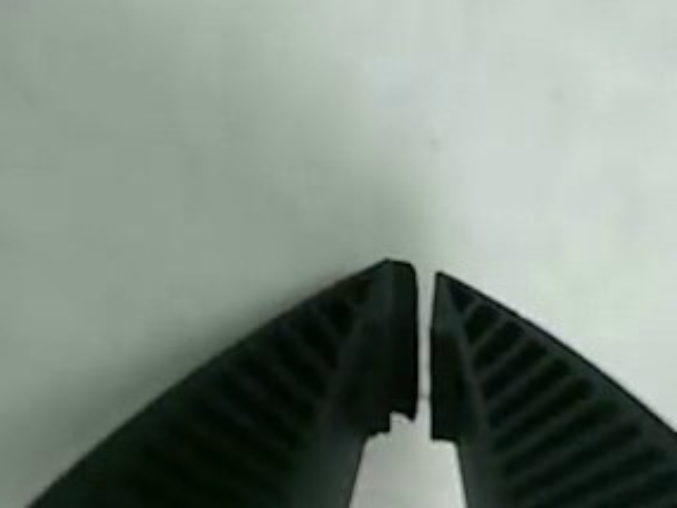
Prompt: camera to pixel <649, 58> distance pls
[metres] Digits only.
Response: 0.124

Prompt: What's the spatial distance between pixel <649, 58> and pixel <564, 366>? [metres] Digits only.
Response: 0.040

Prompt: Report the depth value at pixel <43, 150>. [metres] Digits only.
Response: 0.124

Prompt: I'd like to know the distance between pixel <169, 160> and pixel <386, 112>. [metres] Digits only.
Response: 0.025

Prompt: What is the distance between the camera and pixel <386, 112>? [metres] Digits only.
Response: 0.124

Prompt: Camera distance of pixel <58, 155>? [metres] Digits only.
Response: 0.124

